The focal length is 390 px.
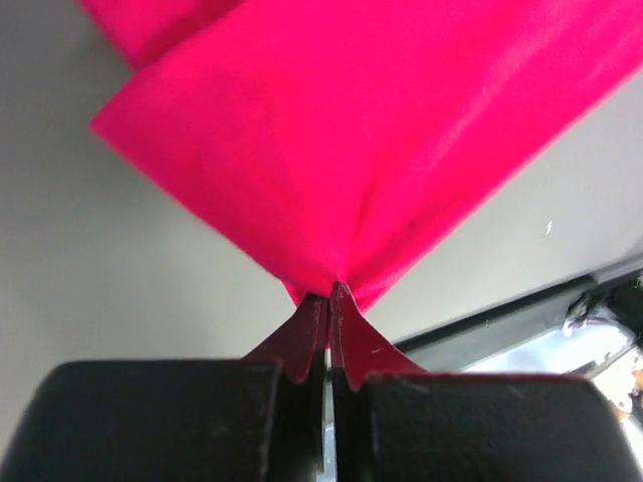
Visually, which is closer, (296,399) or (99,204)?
(296,399)

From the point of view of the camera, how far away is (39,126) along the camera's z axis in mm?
112

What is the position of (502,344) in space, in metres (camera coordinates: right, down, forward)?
(0.243, 0.142, 0.538)

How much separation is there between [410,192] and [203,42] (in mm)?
112

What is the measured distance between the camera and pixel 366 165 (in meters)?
0.173

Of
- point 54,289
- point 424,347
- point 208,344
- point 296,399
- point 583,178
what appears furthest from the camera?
point 424,347

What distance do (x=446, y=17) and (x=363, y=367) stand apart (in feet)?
0.435

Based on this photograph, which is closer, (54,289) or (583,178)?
(54,289)

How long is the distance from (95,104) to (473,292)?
33.3cm

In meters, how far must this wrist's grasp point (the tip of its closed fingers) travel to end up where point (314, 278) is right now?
0.009

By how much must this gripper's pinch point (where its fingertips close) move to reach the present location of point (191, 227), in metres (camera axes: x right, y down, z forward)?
(-0.057, -0.025, 0.014)

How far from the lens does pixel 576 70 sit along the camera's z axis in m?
0.194

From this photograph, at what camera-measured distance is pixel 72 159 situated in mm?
123

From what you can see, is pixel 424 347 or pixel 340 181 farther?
pixel 424 347

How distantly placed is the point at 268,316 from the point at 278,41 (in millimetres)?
161

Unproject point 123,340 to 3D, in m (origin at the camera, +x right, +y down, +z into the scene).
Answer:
(-0.104, 0.051, 0.199)

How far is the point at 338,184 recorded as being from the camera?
171 millimetres

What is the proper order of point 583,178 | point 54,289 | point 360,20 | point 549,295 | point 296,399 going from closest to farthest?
point 296,399 < point 360,20 < point 54,289 < point 583,178 < point 549,295

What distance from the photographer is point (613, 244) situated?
0.442m

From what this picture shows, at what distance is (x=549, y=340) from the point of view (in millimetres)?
646

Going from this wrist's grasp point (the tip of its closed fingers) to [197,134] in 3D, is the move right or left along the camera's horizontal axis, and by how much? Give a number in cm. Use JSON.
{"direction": "left", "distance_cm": 4.6}

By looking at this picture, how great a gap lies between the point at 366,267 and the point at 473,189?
7.9 centimetres

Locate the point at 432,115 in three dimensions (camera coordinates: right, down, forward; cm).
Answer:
(4.6, -5.4, 16.9)

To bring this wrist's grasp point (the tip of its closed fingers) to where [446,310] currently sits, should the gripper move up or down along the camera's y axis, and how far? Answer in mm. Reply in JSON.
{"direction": "down", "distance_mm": 45}

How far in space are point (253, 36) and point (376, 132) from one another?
0.064m

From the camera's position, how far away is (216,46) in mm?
120

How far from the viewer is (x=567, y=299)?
511mm
